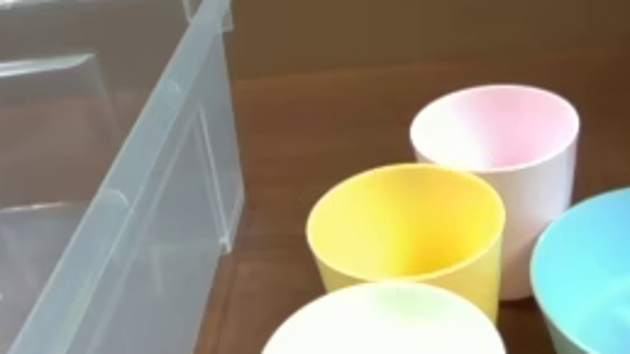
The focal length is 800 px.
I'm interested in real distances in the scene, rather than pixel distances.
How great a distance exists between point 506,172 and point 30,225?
1.029 ft

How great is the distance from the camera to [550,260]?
336mm

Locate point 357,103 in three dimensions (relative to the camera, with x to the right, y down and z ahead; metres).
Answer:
(0.032, -0.054, 0.576)

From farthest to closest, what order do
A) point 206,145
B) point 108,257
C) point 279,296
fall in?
point 279,296, point 206,145, point 108,257

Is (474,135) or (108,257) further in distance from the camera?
(474,135)

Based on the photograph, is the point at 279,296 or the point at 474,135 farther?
the point at 279,296

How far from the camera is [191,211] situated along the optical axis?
0.36 meters

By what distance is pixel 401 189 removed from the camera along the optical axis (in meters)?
0.34

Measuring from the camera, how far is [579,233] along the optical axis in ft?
1.15

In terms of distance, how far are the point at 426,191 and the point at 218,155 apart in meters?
0.12

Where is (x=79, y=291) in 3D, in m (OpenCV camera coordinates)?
(-0.062, 0.030, 0.218)

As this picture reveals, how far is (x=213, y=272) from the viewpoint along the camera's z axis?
0.43 meters

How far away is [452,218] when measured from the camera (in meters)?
0.33

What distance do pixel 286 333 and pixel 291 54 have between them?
0.40 m

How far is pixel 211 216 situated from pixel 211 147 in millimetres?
40

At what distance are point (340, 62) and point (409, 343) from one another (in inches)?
14.99

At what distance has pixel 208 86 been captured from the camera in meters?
0.37

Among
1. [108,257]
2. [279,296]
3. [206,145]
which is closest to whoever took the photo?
[108,257]

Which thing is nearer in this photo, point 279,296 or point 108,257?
point 108,257

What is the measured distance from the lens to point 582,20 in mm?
588

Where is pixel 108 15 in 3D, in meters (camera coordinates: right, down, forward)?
(-0.117, -0.092, 0.452)

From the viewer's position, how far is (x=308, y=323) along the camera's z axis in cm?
26.8

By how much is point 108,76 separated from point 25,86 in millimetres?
52
